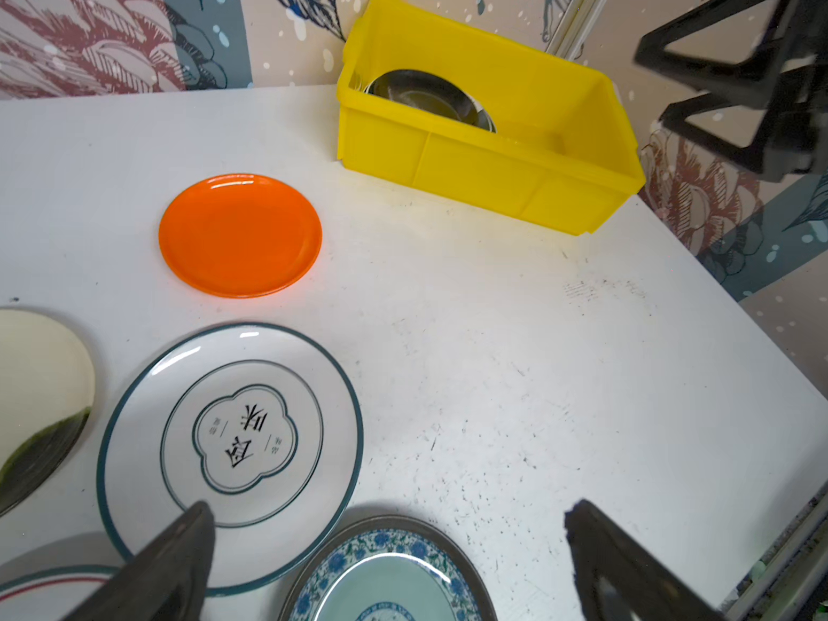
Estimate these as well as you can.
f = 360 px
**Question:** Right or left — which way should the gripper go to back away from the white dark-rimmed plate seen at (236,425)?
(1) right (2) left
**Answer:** 1

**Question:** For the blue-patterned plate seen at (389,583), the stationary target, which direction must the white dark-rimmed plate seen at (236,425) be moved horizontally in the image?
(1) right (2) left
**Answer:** 1

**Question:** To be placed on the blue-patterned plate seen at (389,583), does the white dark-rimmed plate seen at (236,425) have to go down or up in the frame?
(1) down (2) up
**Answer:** 1

